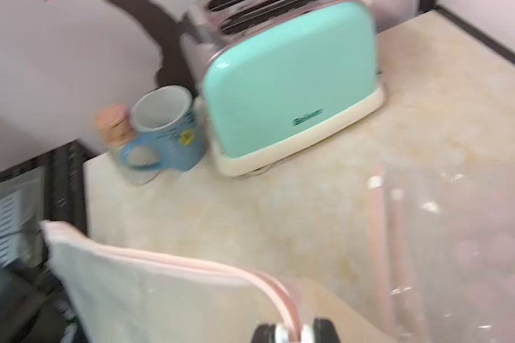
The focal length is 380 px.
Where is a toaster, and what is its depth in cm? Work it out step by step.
Position in the image: (277, 40)
Endpoints: (199, 90), (375, 31)
Span in pixels = sqrt((375 - 199)^2 + (90 - 31)^2) = 186 px
Actual span: about 23.7 cm
Distance = focal length * actual span / span in pixels = 380 * 23.7 / 186 = 48.4 cm
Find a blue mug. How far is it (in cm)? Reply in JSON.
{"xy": [162, 114], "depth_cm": 53.3}
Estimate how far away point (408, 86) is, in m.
0.625
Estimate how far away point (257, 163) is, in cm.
53.4
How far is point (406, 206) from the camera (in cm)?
48.3
